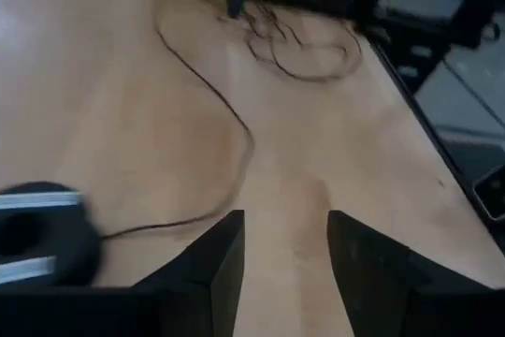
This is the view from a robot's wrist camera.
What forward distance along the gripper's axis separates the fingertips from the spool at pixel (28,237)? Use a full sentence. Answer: Ignoring sideways offset, the spool at pixel (28,237) is ahead of the fingertips along the gripper's pointing direction by 36 mm.
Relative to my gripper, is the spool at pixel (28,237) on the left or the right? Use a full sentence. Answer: Relative to the end effector, the spool at pixel (28,237) falls on the left.
